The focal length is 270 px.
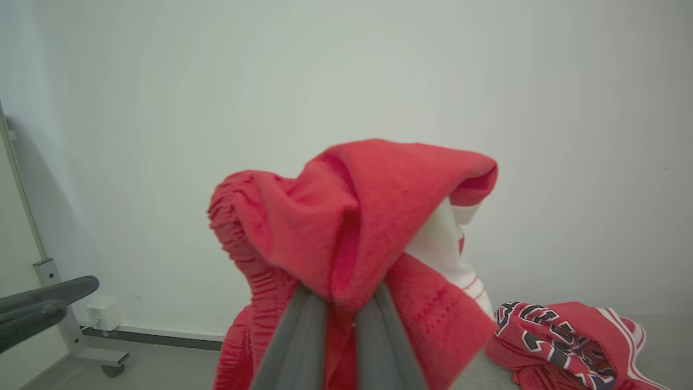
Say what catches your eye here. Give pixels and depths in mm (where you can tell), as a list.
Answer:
- red garment (352, 233)
- red jersey (563, 336): 282 mm

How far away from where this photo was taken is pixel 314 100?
61.0 cm

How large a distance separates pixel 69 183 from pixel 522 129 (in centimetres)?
125.3

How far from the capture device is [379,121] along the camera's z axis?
0.599m

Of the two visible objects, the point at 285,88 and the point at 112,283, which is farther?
the point at 112,283

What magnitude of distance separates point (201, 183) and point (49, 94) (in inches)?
20.59

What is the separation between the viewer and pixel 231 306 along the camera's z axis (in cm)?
81.6

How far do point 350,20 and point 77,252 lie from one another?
1.101 m

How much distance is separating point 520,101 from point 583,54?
0.137 meters

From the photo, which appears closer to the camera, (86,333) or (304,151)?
(304,151)

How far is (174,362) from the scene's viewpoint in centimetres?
83.0

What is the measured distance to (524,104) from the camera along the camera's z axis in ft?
1.769

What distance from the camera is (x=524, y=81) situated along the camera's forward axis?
52.7 centimetres

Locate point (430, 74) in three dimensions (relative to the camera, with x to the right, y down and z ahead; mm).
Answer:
(181, -298, 554)

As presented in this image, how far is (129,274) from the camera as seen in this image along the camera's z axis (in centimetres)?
85.0

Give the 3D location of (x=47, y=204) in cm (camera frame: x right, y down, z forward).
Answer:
(-97.5, -3.8, 83.3)

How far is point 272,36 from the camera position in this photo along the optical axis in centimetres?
58.3

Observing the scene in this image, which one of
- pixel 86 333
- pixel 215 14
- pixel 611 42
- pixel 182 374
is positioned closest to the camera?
pixel 611 42
